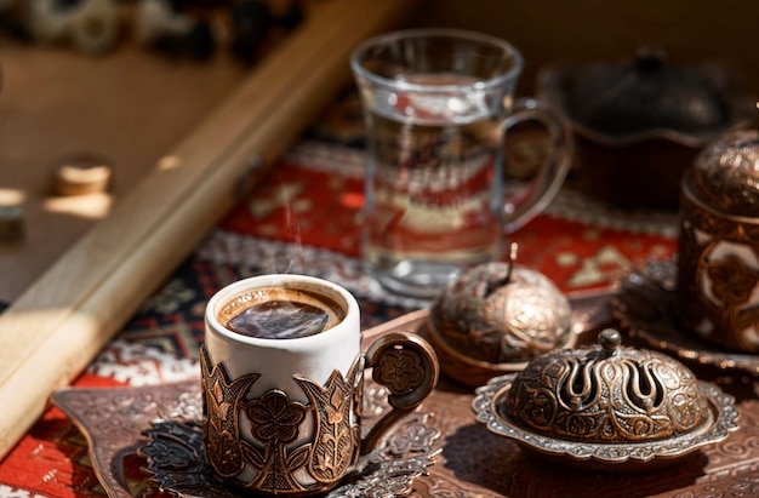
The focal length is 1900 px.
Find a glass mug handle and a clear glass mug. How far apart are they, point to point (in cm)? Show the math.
Glass mug handle: pixel (549, 165), depth ≈ 87.9 cm
Clear glass mug: pixel (445, 155), depth ≈ 84.2 cm
Difference in the image plane ≈ 5.0 cm
Depth difference = 87.9 − 84.2 = 3.7 cm
Straight-line distance = √(difference in the image plane² + depth difference²) = √(5.0² + 3.7²) = 6.2 cm
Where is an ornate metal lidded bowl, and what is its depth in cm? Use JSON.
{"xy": [606, 407], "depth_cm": 68.6}
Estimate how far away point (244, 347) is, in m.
0.659
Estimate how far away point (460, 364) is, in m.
0.750
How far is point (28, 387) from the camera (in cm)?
74.9
